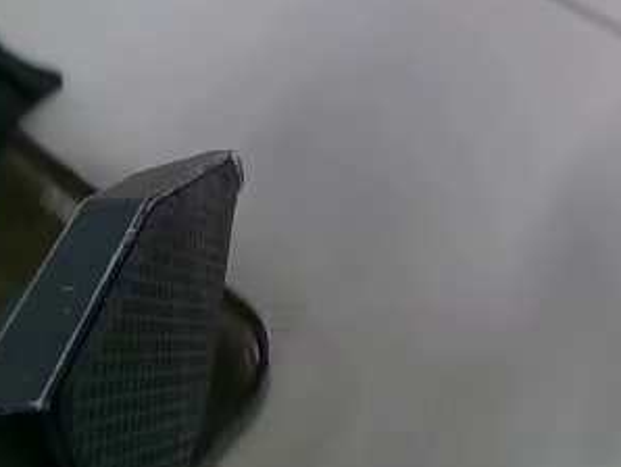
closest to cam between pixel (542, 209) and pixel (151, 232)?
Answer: pixel (151, 232)
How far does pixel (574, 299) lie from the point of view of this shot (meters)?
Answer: 0.160
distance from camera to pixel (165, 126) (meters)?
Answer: 0.183
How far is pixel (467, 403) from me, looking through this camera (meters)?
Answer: 0.152
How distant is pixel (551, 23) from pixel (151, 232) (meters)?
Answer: 0.153
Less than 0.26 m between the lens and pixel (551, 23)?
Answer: Yes
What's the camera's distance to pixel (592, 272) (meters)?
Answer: 0.162
